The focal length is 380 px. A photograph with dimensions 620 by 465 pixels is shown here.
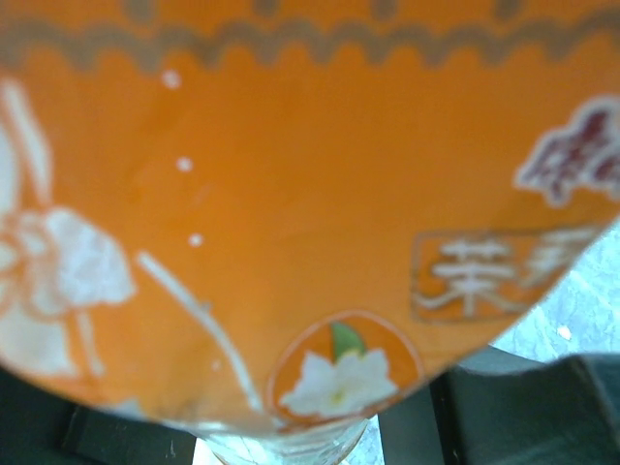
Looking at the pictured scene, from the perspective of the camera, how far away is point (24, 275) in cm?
4.6

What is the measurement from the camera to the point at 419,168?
0.145 feet

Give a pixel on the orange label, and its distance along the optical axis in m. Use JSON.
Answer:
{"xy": [292, 194], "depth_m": 0.044}

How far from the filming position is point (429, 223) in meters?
0.047

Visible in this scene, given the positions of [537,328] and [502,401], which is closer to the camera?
[502,401]

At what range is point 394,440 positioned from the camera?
0.086 metres

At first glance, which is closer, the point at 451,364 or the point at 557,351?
the point at 451,364

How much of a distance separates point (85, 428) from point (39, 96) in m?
0.049

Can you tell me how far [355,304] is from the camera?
0.051m

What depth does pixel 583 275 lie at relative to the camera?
312 mm

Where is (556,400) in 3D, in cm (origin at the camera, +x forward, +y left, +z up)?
(4.0, -2.6, -1.7)

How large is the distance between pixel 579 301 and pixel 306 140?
0.342 m

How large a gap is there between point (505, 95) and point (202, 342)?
4.8cm

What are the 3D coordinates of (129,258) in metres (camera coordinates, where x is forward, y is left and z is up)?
(0.047, 0.022, -0.003)

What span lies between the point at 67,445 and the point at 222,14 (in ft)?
0.211

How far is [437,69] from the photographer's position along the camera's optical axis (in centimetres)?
4.1

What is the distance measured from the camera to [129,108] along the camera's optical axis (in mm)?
41
